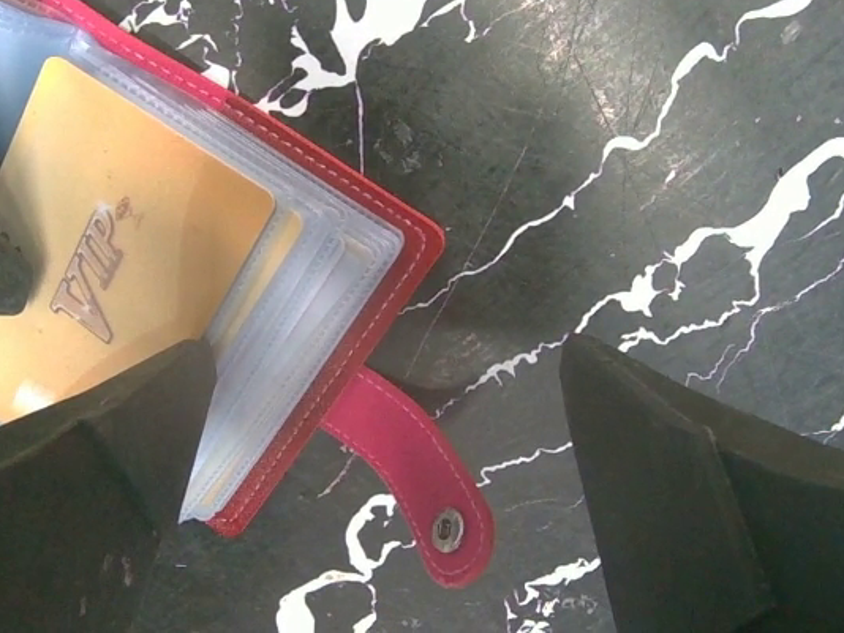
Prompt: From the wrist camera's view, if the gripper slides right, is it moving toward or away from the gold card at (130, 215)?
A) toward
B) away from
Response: B

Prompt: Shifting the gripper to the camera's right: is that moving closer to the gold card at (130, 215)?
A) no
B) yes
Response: A

